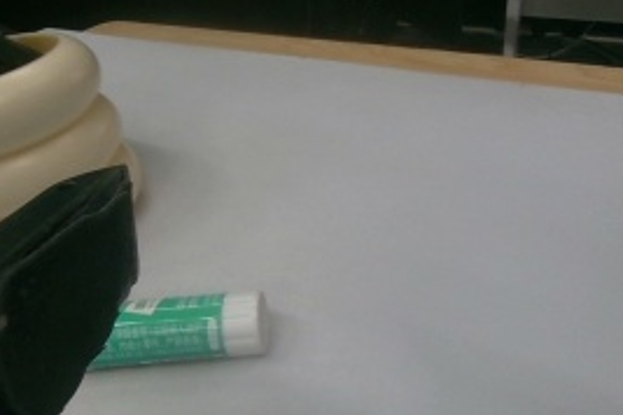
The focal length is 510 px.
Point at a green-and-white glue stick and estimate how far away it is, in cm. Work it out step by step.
Location: (208, 327)
Edge pixels: (174, 297), (179, 359)
Size in the image = √((179 - 174)² + (359 - 297)²) = 62 px
Real size ≈ 2.4 cm
Depth = focal length · real size / size in the image = 510 · 2.4 / 62 = 19.7 cm
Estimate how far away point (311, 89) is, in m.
0.420
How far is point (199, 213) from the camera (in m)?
0.292
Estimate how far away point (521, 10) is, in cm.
164.2
